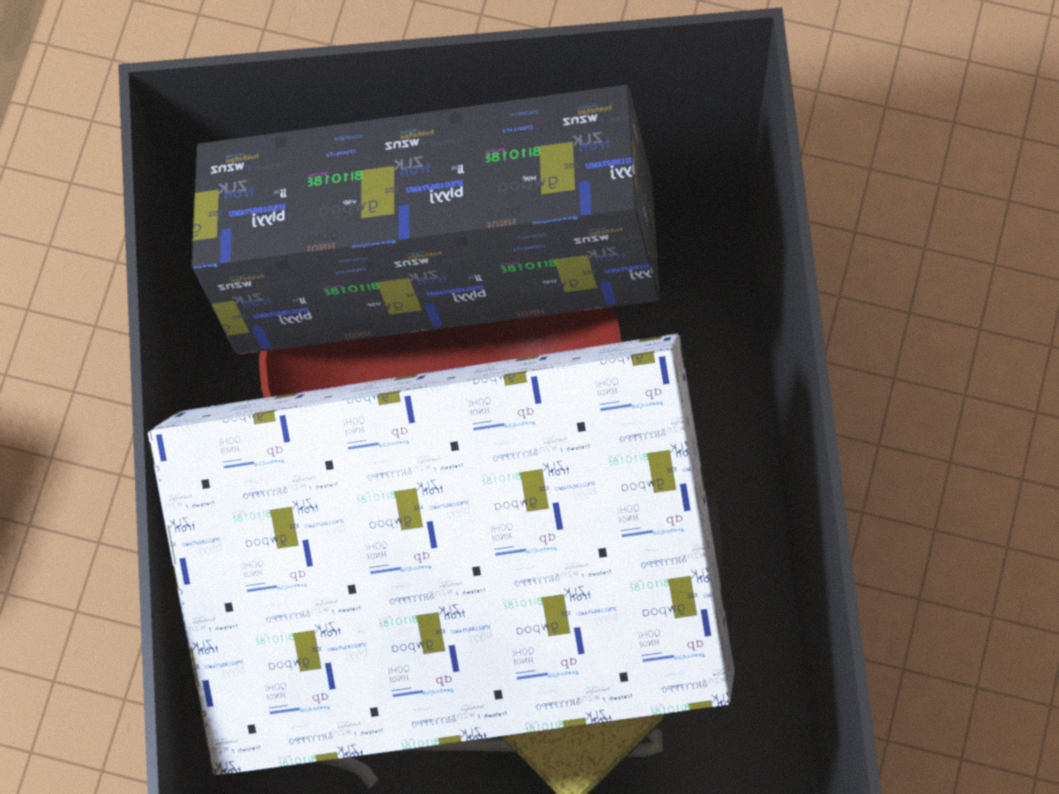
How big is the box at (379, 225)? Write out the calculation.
Physical size ≈ 20.5 cm
Edges: (192, 250), (652, 191)
Apparent size = √((652 - 192)² + (250 - 191)²) = 464 px
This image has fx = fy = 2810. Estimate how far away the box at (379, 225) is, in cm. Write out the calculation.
Depth = focal length × physical size / apparent size = 2810 × 20.5 / 464 = 124.1 cm
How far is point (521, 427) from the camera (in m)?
1.18
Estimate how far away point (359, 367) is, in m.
1.32
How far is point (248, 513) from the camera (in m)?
1.19
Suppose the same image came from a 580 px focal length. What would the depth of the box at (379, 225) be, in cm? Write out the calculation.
Depth = focal length × physical size / apparent size = 580 × 20.5 / 464 = 25.6 cm
